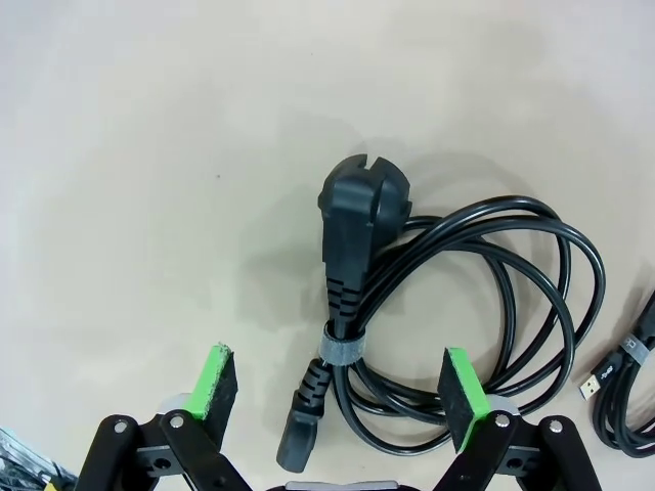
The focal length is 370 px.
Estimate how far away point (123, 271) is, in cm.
17.4
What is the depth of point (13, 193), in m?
0.165
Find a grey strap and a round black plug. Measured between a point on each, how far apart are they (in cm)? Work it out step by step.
Grey strap: pixel (343, 349), depth ≈ 15.5 cm
Round black plug: pixel (360, 199), depth ≈ 11.8 cm
Difference across the image ≈ 5.8 cm
Depth difference = 15.5 - 11.8 = 3.7 cm
Straight-line distance = √(difference across the image² + depth difference²) = √(5.8² + 3.7²) = 6.9 cm
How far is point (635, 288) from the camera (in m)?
0.172
